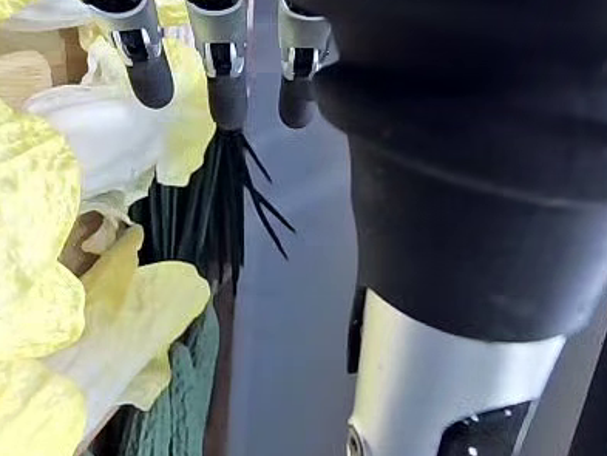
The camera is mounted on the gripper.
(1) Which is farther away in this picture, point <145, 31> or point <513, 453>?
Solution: point <145, 31>
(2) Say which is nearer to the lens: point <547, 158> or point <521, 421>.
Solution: point <547, 158>
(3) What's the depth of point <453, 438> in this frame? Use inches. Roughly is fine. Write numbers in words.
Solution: three inches
